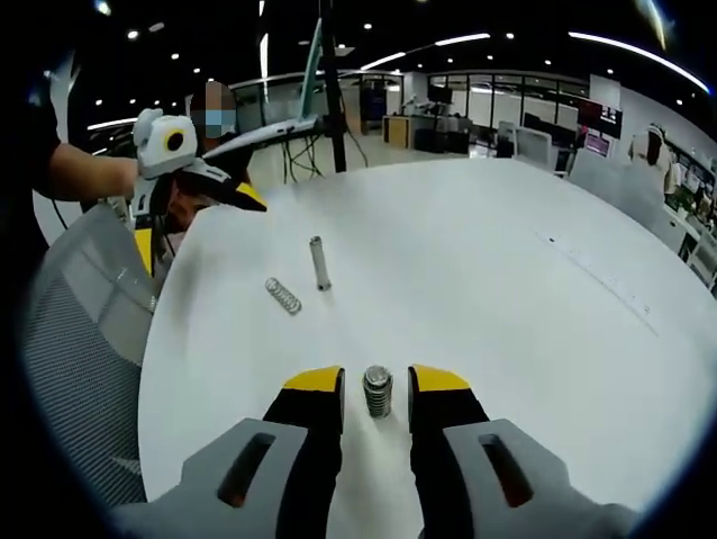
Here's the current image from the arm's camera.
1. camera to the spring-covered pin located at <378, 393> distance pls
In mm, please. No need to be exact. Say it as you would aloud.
One hundred twelve millimetres.
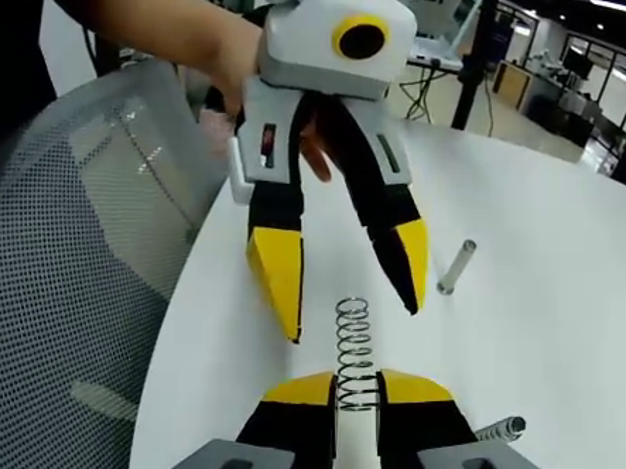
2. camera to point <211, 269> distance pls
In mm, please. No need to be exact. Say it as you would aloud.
Two hundred fifty-one millimetres.
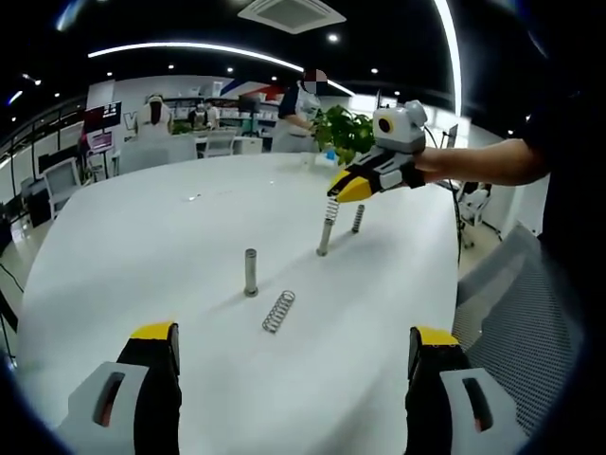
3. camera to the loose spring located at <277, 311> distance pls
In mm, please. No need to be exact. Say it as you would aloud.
Two hundred one millimetres.
